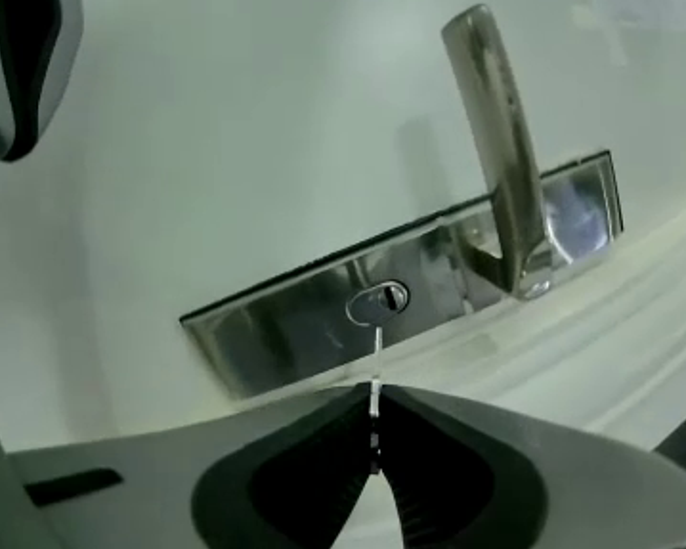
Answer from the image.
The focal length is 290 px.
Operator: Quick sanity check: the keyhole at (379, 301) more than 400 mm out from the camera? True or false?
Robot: False
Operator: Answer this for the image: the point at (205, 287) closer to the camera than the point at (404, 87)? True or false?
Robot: False
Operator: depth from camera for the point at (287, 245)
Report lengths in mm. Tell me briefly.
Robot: Relative to the camera, the point at (287, 245) sits at a depth of 181 mm.
